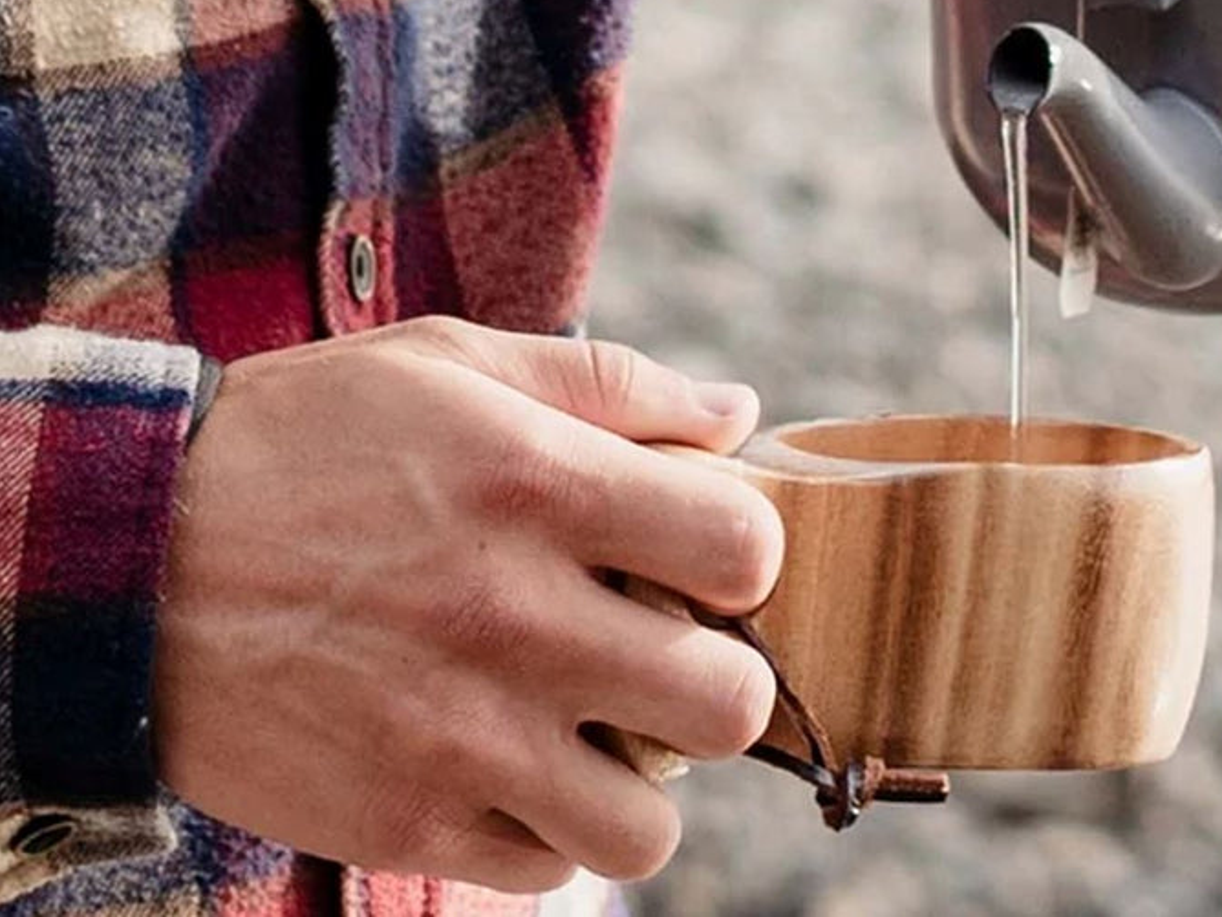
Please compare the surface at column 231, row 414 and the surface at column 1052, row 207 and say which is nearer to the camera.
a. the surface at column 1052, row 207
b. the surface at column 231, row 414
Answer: b
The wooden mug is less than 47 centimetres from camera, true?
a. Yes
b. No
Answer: b
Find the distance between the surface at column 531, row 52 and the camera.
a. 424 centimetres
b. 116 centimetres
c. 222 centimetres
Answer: b
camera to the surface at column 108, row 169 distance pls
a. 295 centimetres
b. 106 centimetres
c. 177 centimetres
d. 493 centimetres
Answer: b
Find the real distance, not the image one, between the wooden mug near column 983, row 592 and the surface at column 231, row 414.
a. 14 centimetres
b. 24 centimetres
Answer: a
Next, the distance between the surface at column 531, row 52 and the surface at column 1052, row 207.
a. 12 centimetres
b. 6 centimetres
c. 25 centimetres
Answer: a
